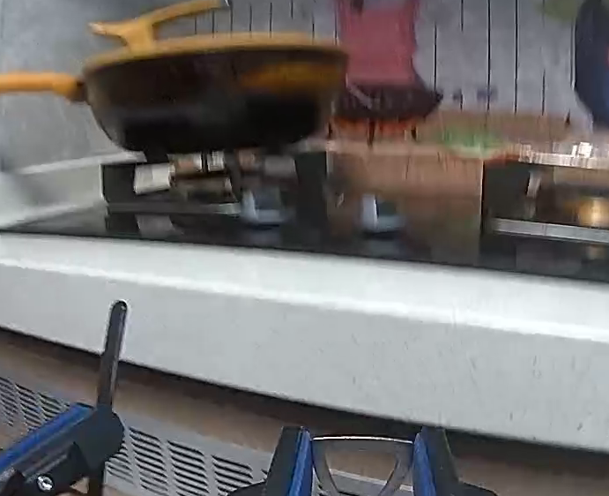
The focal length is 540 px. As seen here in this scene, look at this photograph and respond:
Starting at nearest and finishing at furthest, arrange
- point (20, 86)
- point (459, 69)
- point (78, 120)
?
point (20, 86)
point (459, 69)
point (78, 120)

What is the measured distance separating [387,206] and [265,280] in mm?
138

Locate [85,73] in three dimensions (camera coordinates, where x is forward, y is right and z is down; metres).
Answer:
(0.511, -0.228, -0.183)

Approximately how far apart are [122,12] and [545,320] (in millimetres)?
952

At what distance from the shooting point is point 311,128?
0.573 meters

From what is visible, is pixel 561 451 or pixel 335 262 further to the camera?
pixel 335 262

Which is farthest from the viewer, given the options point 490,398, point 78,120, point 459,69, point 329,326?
point 78,120

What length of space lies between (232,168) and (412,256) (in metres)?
0.344

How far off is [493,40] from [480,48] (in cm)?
2.4

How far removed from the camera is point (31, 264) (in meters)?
0.340

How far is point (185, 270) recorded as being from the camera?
30.0 centimetres

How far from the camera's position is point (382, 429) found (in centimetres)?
26.4

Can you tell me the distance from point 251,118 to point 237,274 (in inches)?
10.51

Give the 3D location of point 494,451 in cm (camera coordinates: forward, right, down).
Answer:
(24.0, 9.2, 9.9)

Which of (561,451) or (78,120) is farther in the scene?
(78,120)

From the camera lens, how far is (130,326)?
0.987ft

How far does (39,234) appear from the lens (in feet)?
1.539

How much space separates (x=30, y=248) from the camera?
1.311ft

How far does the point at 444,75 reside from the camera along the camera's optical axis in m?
0.759

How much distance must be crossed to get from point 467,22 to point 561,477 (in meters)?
0.679

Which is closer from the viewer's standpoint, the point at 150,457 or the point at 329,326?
the point at 329,326

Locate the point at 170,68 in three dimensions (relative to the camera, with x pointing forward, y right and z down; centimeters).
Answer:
(47.2, -12.5, -16.6)

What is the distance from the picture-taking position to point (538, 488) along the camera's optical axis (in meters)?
0.233
